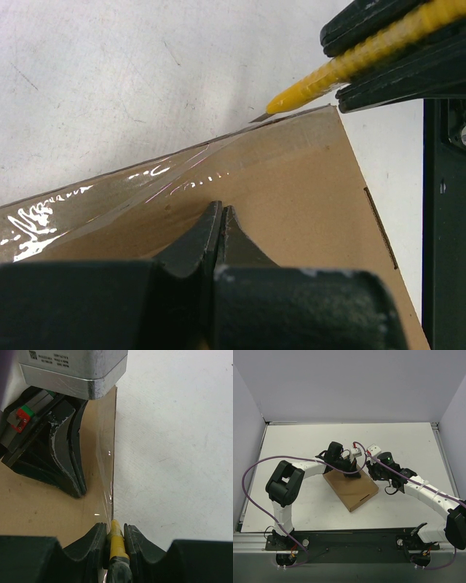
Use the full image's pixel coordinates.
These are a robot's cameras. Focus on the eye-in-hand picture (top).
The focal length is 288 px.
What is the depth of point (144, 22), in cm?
21.8
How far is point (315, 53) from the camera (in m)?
0.28
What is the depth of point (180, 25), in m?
0.23
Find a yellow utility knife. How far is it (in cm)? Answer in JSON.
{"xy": [349, 62], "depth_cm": 11.6}
